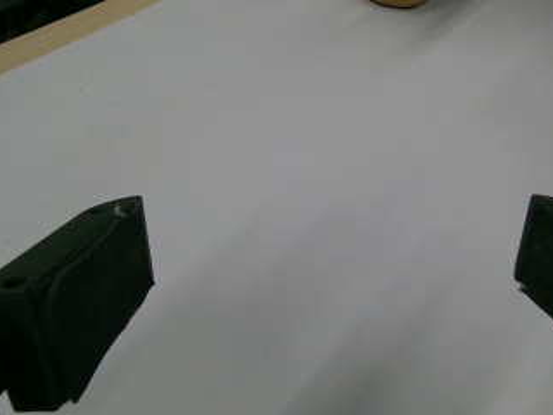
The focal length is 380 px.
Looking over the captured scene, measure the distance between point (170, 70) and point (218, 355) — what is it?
218 mm

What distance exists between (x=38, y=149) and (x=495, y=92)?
297 mm

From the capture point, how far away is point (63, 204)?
216 millimetres

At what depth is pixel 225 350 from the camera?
0.515 ft

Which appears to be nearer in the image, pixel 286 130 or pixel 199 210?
pixel 199 210

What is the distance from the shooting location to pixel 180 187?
0.215 m

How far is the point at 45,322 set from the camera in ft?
0.212

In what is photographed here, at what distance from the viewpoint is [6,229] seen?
0.209 m

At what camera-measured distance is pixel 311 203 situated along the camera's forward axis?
19.8 centimetres

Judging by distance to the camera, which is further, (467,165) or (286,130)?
(286,130)

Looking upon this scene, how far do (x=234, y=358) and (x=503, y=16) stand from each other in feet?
1.087

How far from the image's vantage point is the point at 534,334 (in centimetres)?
14.5

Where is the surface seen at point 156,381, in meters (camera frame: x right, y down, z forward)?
(-0.047, 0.069, 0.153)

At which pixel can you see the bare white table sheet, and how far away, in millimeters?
(305, 156), 220 millimeters

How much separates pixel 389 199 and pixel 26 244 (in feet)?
0.618

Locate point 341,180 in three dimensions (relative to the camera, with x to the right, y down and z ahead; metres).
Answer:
(0.036, -0.015, 0.206)

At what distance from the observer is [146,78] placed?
284 millimetres
